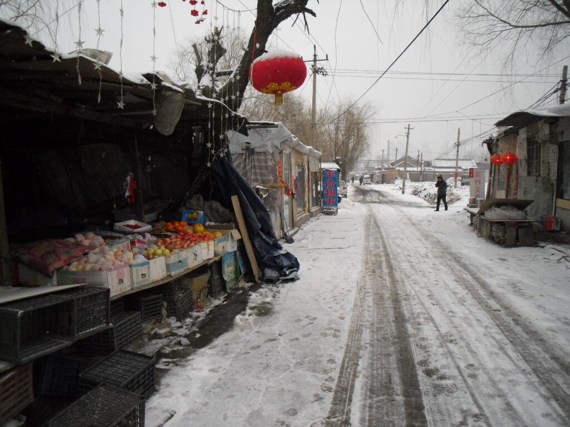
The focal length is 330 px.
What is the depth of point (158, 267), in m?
4.44
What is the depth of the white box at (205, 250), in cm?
557.0
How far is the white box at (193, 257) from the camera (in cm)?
519.5
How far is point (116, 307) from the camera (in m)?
4.11
